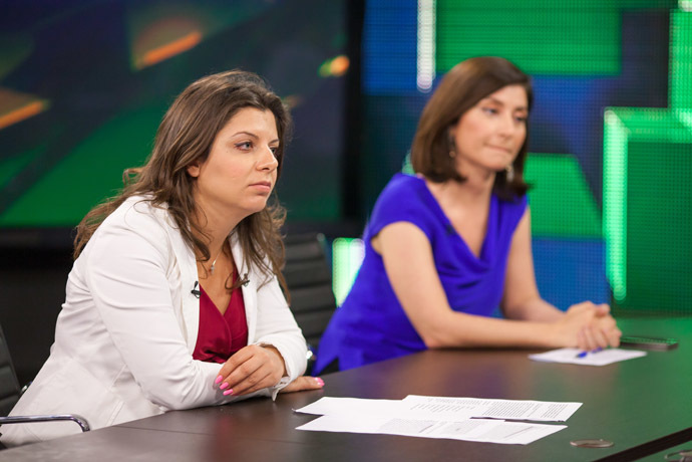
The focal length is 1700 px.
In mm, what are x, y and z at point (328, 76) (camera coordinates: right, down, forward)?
(-92, -804, 8892)

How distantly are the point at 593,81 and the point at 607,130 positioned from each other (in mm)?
255

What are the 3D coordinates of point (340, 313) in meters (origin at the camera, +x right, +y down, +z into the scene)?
(-0.02, 0.27, 5.61)

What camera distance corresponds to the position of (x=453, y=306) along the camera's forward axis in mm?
5382

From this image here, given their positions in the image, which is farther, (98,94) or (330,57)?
(330,57)

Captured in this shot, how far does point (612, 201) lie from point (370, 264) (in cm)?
337

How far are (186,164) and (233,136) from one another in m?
0.12

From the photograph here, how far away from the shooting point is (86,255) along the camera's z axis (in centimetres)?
365

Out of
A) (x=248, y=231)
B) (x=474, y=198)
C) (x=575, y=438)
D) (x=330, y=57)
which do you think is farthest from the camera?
(x=330, y=57)

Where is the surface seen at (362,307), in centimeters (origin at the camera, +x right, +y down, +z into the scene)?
(5, 25, 545)

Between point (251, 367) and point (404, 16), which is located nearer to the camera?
point (251, 367)

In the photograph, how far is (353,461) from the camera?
2.69 m

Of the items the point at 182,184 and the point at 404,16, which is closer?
the point at 182,184

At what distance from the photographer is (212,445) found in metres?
2.89

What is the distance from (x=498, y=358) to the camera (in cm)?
460

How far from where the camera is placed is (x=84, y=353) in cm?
370

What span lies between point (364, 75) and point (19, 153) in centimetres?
270

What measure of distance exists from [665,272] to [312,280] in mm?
3101

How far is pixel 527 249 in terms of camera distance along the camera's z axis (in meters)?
5.78

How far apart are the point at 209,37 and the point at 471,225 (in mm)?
3001

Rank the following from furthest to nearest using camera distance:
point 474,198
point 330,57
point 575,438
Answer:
1. point 330,57
2. point 474,198
3. point 575,438

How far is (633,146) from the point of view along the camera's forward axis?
27.8 ft

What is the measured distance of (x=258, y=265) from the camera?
419cm
